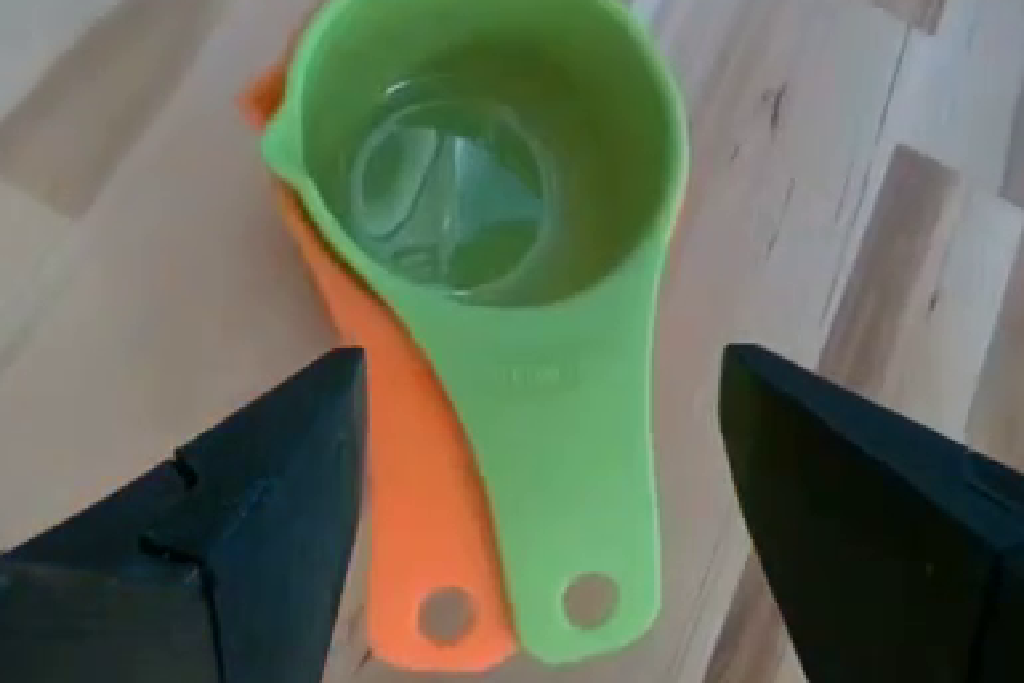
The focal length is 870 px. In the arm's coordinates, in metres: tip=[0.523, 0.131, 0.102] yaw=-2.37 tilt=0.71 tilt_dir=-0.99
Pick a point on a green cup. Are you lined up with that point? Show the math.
Green cup: pixel (477, 134)
Where the gripper would land if lowered straight down: (487, 426)
Offset right in the picture ≈ 0.005 m
Offset up in the picture ≈ 0.079 m
Picture right, in the arm's axes = (cos(yaw), sin(yaw)) = (cos(-2.37), sin(-2.37)) = (-0.717, -0.697)
Picture up, in the arm's axes = (-sin(yaw), cos(yaw)) = (0.697, -0.717)
Move = offset right × picture right + offset up × picture up = 0.005 × (-0.717, -0.697) + 0.079 × (0.697, -0.717) = (0.051, -0.060) m
New position = tip + move = (0.523, 0.131) + (0.051, -0.060) = (0.574, 0.071) m
Distance to move = √(0.051² + (-0.060)²) = 0.079 m
Lined up (within 0.02 m)? 0.079 ≥ 0.02, so no
